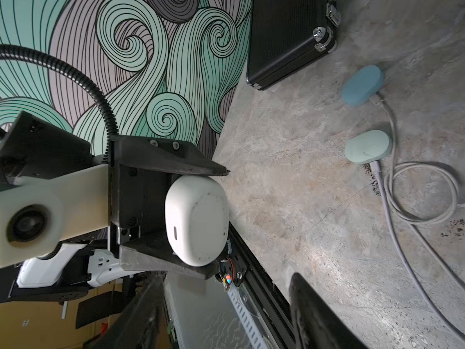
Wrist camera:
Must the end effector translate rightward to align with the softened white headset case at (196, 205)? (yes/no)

No.

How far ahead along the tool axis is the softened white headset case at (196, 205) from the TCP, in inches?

Around 1.4 inches to go.

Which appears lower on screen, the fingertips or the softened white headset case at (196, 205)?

In the picture, the fingertips appear lower than the softened white headset case at (196, 205).

